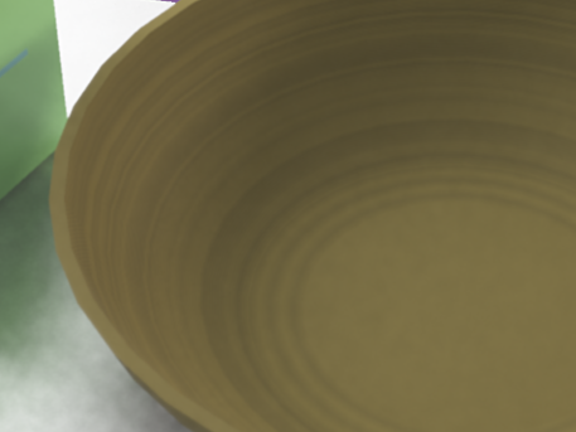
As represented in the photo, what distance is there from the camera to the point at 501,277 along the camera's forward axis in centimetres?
37.6

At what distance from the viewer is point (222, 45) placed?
391 mm

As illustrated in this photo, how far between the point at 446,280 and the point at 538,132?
4.9 centimetres

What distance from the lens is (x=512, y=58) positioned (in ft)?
1.33

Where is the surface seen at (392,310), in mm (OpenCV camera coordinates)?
(22, 20, 368)

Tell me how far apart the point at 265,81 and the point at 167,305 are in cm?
7.0

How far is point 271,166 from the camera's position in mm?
392

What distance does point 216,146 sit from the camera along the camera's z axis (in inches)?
15.22

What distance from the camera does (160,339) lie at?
33.9 centimetres

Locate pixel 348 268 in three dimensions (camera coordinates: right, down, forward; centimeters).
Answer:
(1.3, 1.2, 37.8)

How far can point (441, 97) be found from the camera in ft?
1.33

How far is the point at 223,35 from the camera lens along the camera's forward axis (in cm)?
39.1
